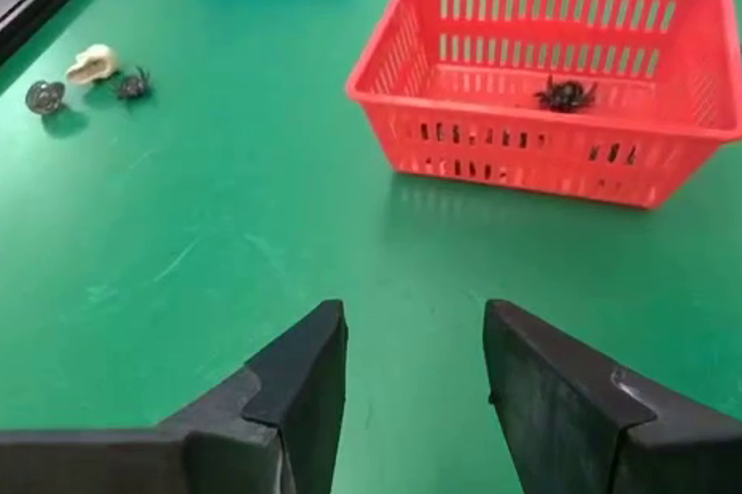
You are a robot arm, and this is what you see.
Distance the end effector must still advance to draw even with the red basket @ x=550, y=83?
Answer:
19.5 centimetres
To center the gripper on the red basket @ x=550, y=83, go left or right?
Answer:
Right
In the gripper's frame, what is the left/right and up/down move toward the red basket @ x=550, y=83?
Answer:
Right 8.9 centimetres, up 3.7 centimetres
